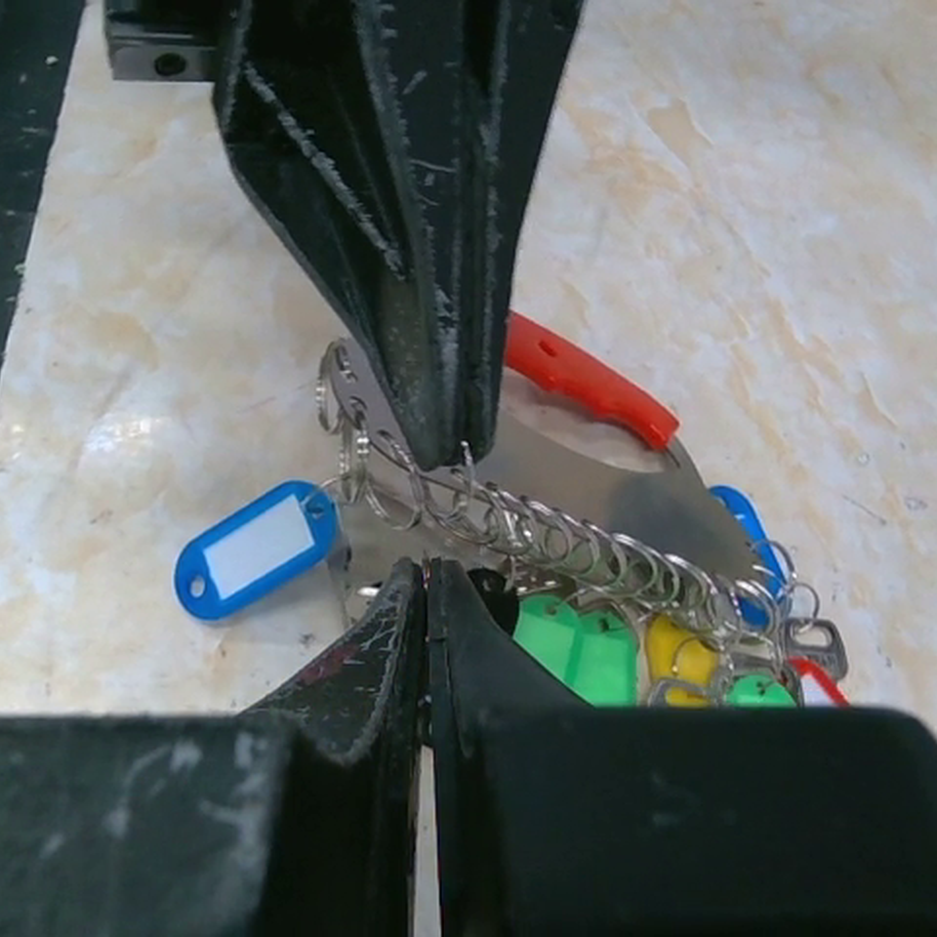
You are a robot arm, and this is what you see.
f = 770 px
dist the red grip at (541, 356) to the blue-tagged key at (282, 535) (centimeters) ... 10.5
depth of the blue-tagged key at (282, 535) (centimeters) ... 18.9
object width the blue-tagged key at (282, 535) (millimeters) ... 21
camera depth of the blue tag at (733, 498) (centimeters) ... 25.4
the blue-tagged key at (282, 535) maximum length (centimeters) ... 4.4
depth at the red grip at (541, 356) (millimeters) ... 246
